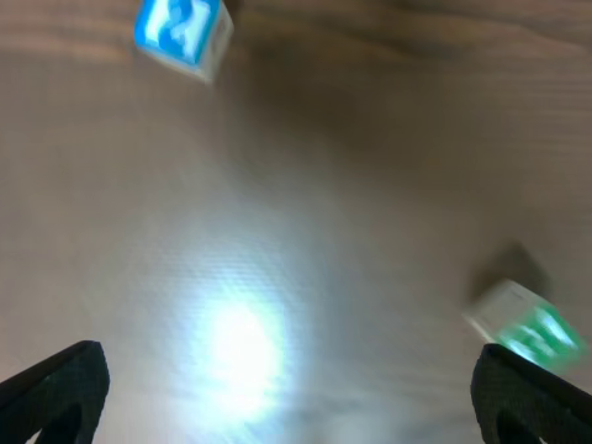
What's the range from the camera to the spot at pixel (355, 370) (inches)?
Roughly 8.6 inches.
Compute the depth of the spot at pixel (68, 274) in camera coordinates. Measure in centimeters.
The spot at pixel (68, 274) sits about 21.0 centimeters away.
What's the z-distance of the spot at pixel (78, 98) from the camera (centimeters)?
19.6 centimeters.
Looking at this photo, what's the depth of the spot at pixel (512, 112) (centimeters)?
It's roughly 19.6 centimeters from the lens.
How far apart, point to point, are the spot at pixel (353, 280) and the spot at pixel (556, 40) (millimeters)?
The distance is about 151 millimeters.
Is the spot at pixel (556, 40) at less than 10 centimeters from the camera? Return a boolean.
False
